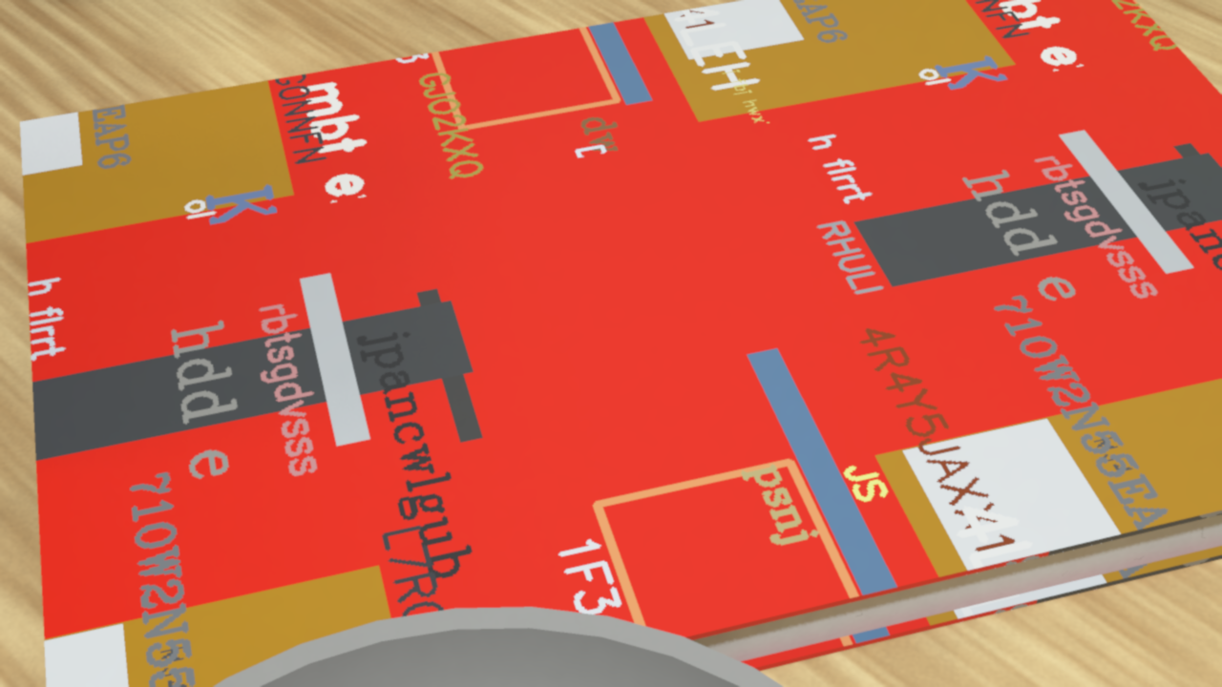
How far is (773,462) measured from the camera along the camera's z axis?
242 millimetres

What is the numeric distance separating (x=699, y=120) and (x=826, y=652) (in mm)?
107

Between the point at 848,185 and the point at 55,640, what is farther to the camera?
the point at 848,185

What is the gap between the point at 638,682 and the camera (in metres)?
0.197

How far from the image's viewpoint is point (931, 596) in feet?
0.762

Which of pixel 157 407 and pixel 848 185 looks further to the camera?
pixel 848 185

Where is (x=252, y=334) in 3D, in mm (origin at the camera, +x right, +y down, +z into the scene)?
(-55, -1, 263)

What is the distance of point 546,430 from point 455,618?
54 mm

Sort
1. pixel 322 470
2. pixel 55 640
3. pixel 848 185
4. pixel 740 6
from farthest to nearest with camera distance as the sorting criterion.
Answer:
1. pixel 740 6
2. pixel 848 185
3. pixel 322 470
4. pixel 55 640

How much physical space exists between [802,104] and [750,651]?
0.368ft

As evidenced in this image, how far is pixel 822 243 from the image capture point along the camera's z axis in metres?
0.276

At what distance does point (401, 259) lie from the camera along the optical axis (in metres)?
0.275

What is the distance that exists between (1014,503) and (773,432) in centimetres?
3.5

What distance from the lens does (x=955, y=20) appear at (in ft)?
1.055

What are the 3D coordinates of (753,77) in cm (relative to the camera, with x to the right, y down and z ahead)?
(2.6, -4.8, 30.9)

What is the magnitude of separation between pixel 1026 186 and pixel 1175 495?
0.225 ft

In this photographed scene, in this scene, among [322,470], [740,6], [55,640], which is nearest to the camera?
[55,640]

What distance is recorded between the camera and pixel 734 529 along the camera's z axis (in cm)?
23.3

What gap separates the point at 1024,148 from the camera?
293 mm

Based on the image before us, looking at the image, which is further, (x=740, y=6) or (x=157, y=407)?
(x=740, y=6)

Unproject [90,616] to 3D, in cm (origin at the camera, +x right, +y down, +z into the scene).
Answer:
(-6.8, 3.6, 22.5)

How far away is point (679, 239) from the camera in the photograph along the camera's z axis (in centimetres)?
27.7
